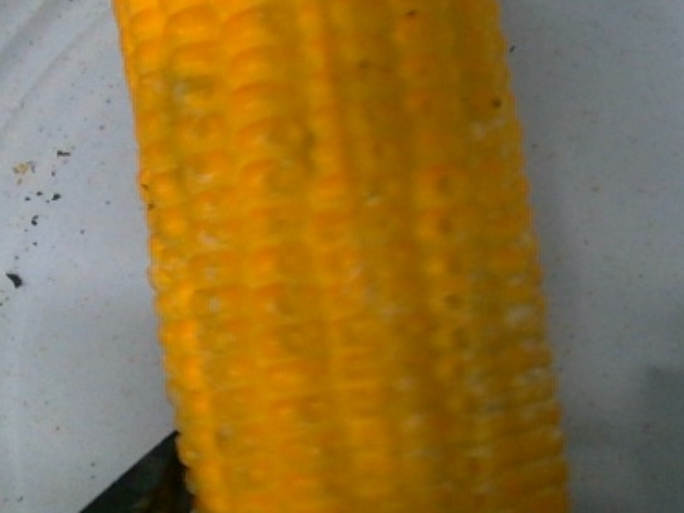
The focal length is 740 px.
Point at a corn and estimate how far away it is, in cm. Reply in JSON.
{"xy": [344, 269], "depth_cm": 7.5}
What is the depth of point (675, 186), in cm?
11.6
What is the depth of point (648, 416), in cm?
11.5
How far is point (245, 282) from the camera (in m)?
0.076
